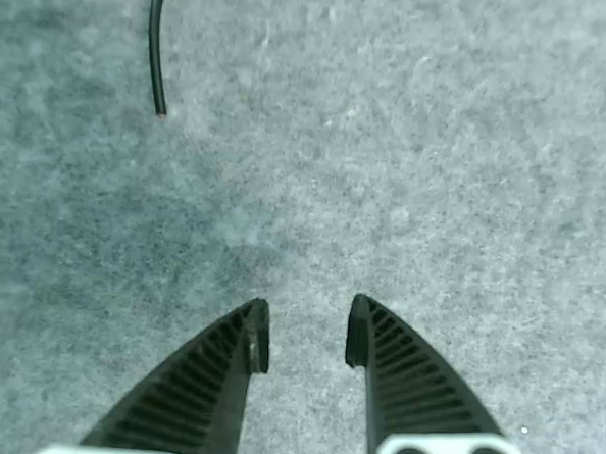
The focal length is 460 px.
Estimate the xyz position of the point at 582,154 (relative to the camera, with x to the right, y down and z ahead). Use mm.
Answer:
(101, -26, 166)

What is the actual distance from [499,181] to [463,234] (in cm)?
2.3

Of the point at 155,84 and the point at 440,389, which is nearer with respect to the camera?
the point at 440,389

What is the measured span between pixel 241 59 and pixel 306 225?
0.06m

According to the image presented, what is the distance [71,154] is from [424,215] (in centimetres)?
12.2

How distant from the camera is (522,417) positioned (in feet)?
0.52

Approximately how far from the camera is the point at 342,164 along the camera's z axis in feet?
0.53

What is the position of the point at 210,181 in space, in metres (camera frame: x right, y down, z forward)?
(-0.032, -0.016, 0.157)

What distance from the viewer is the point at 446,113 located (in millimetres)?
164

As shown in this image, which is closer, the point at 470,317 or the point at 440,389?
the point at 440,389

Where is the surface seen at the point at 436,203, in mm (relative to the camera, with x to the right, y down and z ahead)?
(47, -8, 161)

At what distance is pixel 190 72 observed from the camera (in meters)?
0.16

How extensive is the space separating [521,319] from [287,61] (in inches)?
4.83

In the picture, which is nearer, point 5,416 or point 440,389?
point 440,389

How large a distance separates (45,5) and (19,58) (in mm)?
21

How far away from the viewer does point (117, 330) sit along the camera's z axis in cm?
15.3

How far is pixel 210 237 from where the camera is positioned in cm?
15.6

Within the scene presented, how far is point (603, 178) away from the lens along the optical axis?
0.17m

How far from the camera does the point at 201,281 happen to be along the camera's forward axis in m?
0.15

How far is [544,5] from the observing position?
17.0 centimetres

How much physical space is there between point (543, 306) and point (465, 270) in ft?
0.10
